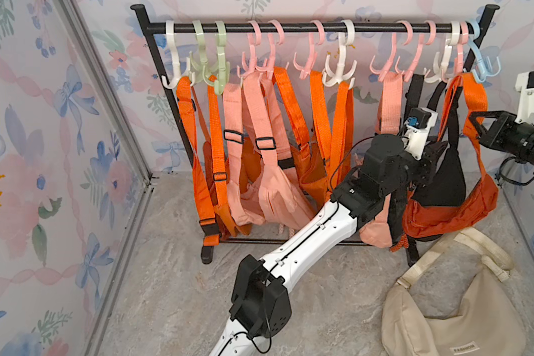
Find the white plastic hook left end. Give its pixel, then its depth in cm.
(179, 78), 75.6 cm
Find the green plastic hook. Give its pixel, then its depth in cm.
(212, 69), 77.8 cm
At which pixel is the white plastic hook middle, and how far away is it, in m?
(347, 33), 0.668 m
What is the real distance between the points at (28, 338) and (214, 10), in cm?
81.1
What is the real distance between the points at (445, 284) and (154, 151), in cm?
95.9
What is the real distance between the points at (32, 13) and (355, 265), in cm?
92.1
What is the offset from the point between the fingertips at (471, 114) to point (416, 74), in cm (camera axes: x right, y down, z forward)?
-11.4, -7.9, -0.6
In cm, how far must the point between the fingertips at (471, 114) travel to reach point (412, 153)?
15.9
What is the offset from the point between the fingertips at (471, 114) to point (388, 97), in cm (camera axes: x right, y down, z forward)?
-16.7, -3.5, 0.3
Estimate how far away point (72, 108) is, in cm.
88.8
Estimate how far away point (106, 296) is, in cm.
101.0
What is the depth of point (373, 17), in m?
0.895
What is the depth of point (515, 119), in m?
0.661
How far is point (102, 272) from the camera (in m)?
1.033
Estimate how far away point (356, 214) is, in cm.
65.1
